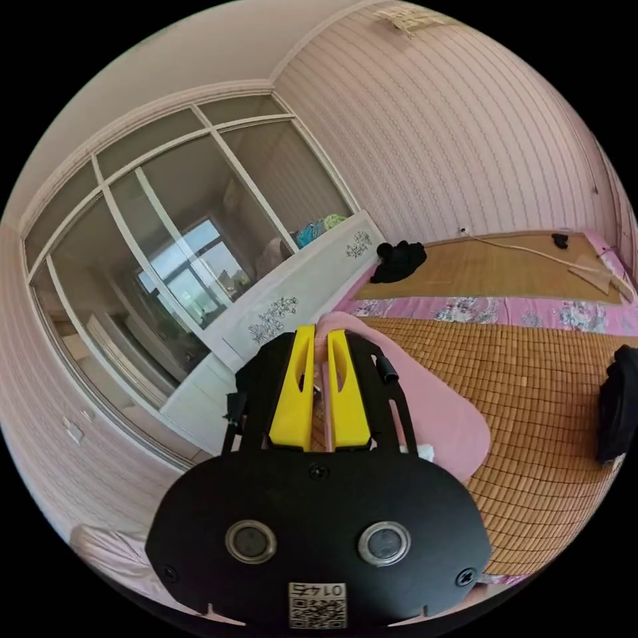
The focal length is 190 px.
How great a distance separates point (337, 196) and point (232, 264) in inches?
50.27

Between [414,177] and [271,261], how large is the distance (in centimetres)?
143.3

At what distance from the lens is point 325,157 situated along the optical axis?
1437mm

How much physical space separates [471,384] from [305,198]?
7.098 ft

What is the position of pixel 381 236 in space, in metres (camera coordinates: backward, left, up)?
(-1.782, -0.636, 0.935)

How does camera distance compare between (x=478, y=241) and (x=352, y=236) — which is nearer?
(x=478, y=241)

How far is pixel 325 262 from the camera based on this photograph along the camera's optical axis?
1.49 meters

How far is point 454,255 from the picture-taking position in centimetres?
111.9

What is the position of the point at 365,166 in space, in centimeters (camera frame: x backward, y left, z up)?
(-134.5, -41.6, 148.9)

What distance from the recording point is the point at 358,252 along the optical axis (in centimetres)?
165.4

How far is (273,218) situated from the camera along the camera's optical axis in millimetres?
1324

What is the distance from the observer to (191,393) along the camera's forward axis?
114.8 centimetres

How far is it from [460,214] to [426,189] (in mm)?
361

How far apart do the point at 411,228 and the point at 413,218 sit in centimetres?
9.8

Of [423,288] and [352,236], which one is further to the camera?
[352,236]

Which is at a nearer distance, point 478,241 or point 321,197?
point 478,241

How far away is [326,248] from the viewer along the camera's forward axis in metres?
1.50

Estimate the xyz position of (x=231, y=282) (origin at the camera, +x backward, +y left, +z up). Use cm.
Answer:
(-125.0, 64.8, 31.3)

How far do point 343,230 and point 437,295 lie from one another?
3.425ft

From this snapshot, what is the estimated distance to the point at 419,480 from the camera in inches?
1.55

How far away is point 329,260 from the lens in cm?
151.6
